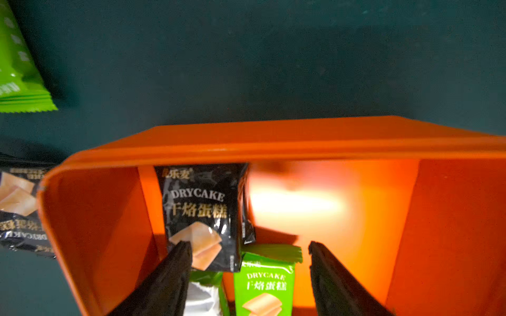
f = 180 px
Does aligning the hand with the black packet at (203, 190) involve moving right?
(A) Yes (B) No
(B) No
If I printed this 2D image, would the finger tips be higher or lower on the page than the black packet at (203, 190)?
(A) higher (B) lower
(B) lower
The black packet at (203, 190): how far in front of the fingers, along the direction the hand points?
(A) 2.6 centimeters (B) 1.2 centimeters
(B) 1.2 centimeters
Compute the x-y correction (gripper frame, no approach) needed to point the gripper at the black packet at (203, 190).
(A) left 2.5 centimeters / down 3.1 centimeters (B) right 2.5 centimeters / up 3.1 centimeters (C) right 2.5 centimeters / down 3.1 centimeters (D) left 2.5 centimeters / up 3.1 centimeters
(D) left 2.5 centimeters / up 3.1 centimeters
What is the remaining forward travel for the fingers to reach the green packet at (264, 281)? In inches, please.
0.4 inches
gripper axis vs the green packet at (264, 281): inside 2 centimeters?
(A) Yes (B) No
(B) No
